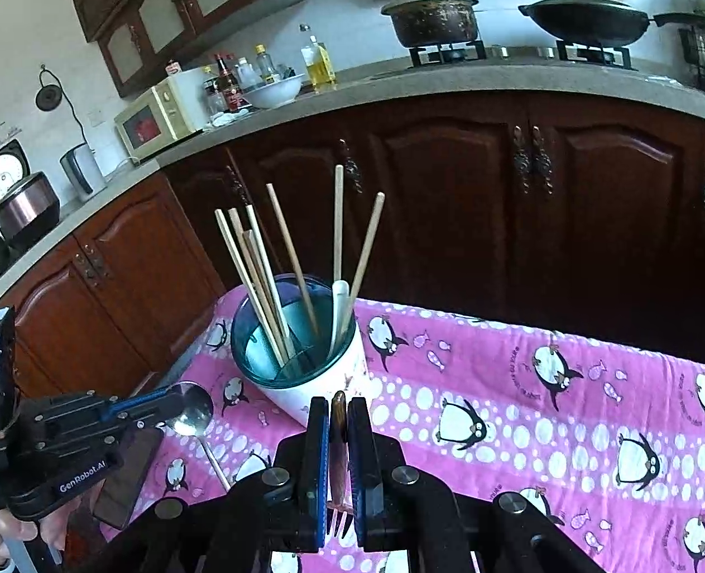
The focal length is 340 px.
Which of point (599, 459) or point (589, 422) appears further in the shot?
point (589, 422)

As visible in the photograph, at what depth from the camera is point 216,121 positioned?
0.98m

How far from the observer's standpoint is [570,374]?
0.27m

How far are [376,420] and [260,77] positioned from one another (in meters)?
1.24

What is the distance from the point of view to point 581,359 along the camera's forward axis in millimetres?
272

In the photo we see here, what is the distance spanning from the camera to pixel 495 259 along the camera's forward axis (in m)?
0.77

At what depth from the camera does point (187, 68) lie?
1.34 m

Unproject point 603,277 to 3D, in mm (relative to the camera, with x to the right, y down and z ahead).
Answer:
(576, -38, 640)

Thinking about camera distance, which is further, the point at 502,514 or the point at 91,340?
the point at 91,340

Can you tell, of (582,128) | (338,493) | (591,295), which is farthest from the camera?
(591,295)

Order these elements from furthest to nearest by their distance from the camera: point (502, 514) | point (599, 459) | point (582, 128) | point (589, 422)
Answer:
point (582, 128) → point (589, 422) → point (599, 459) → point (502, 514)

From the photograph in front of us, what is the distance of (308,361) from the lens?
34.0cm

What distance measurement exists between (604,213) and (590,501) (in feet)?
1.91

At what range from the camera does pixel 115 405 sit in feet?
0.60

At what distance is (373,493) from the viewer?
68 millimetres

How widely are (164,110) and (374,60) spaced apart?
83.2 cm

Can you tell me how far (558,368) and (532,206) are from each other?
1.562 feet

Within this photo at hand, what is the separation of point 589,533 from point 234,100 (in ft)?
4.64

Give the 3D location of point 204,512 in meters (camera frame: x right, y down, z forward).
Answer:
(-0.034, 0.052, 0.062)

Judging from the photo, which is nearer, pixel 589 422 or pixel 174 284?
pixel 589 422

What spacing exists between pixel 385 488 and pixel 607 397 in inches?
11.59

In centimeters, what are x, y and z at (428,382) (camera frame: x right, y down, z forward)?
(8.2, 10.1, 35.0)

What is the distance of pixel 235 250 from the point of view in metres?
0.32
